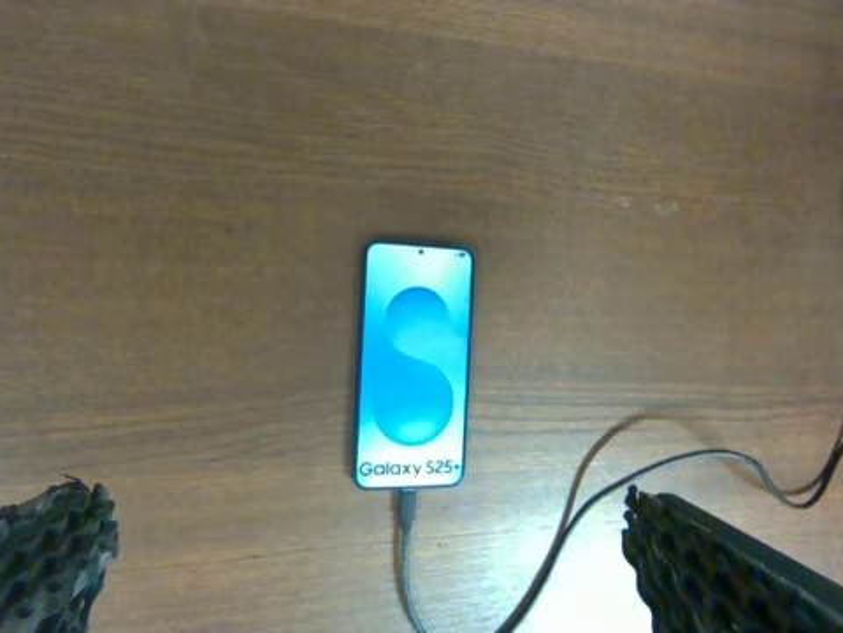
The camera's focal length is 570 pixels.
Distance from the fingertips to the phone at (417,322): 27.8 centimeters.
